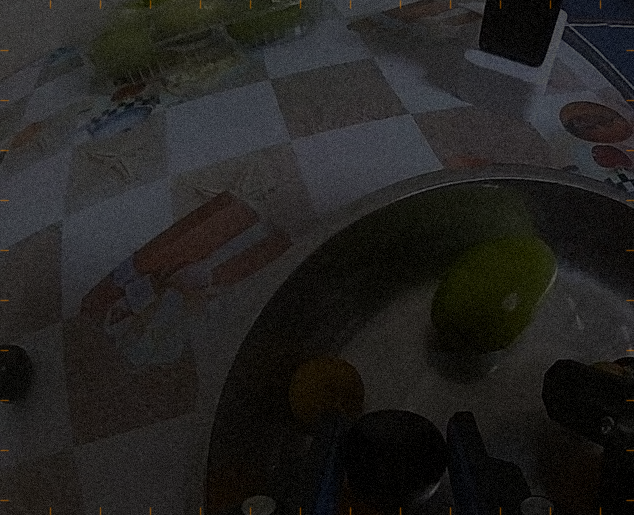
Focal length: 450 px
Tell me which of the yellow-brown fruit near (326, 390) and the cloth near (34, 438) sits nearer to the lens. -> the yellow-brown fruit
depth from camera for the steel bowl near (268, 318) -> 5.7 inches
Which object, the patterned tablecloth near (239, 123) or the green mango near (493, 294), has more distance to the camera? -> the patterned tablecloth
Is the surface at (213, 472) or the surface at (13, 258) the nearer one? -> the surface at (213, 472)
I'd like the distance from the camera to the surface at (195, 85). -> 10.4 inches
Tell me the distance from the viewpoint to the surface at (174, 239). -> 7.9 inches
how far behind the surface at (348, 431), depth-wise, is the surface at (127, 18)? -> 4.7 inches
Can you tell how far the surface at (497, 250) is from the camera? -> 5.7 inches
